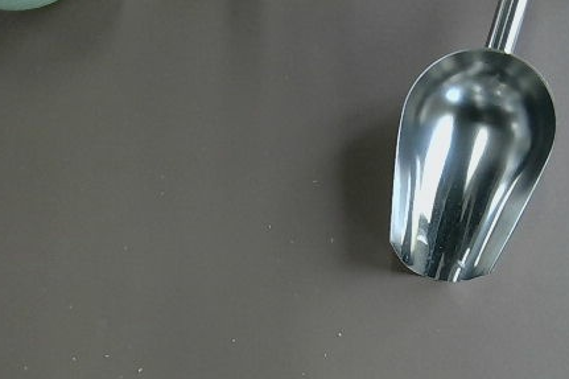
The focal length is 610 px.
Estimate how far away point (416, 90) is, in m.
0.382
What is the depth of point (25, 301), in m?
0.411
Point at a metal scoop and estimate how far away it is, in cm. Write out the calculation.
Location: (478, 118)
Opposite edges: (408, 94), (553, 109)
Size in pixels = √((553 − 408)² + (109 − 94)²) = 146 px
Physical size ≈ 8.9 cm
Depth = focal length × physical size / size in pixels = 610 × 8.9 / 146 = 37.2 cm
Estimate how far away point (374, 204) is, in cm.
41.6
